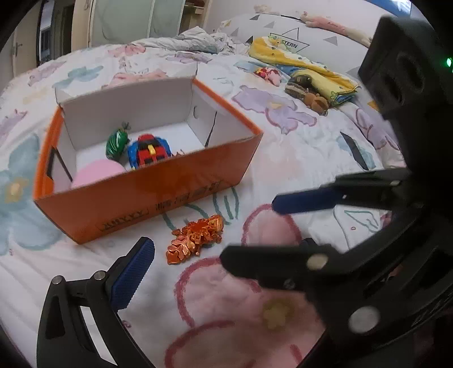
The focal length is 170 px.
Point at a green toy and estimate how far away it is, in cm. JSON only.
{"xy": [116, 139], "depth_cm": 18.6}
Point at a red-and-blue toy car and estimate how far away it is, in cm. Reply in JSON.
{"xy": [149, 151], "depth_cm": 18.8}
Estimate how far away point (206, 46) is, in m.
0.79
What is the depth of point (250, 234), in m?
0.20
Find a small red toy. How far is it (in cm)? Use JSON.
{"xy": [264, 72], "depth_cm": 60.8}
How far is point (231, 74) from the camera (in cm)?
57.2
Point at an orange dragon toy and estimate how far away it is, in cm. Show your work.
Position in the image: (195, 239)
Opposite edges: (187, 223), (200, 252)
Size in the image = √((200 − 187)² + (252 − 223)²) = 32 px
Actual size ≈ 3.3 cm
Depth = focal length × actual size ÷ size in the image = 170 × 3.3 ÷ 32 = 17.5 cm
